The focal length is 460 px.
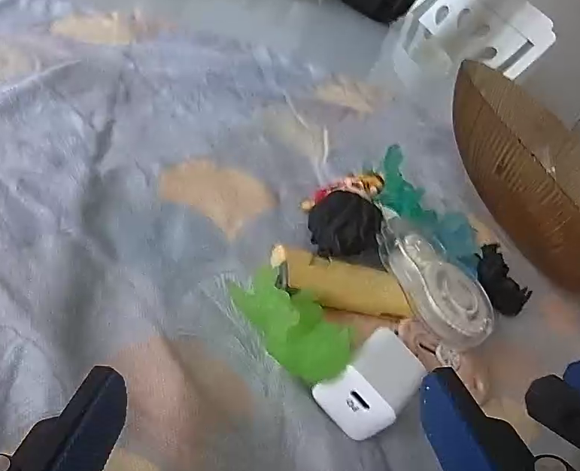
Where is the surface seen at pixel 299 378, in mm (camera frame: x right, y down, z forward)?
(4, 52, 163)

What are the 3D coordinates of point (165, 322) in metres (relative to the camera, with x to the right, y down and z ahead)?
(-0.043, 0.030, 0.153)

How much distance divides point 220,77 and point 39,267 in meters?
0.184

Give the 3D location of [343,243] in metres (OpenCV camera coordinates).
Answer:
(0.023, 0.003, 0.199)

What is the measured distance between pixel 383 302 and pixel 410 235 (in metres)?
0.037

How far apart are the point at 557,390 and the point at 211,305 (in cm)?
13.9

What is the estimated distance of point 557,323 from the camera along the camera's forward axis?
288mm

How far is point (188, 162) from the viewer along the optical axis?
0.213m

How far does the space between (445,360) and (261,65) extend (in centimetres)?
23.7

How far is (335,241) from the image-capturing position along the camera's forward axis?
198 mm

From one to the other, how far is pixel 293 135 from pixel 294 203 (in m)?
0.061

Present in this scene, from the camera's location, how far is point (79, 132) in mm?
190

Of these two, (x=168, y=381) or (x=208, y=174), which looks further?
(x=208, y=174)

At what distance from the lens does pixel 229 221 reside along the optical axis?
201 mm

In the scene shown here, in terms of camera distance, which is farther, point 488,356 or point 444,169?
point 444,169

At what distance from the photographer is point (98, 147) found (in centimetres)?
19.0

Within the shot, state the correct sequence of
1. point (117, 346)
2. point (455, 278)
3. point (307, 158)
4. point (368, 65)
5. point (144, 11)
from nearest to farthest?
point (117, 346), point (455, 278), point (307, 158), point (144, 11), point (368, 65)

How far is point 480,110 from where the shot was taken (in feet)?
0.934

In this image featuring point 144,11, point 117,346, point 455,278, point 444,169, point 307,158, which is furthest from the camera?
point 444,169

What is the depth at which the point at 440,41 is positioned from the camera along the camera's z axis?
34.73 inches

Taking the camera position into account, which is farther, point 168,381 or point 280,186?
point 280,186

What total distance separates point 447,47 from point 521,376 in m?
0.813

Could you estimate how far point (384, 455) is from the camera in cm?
15.7
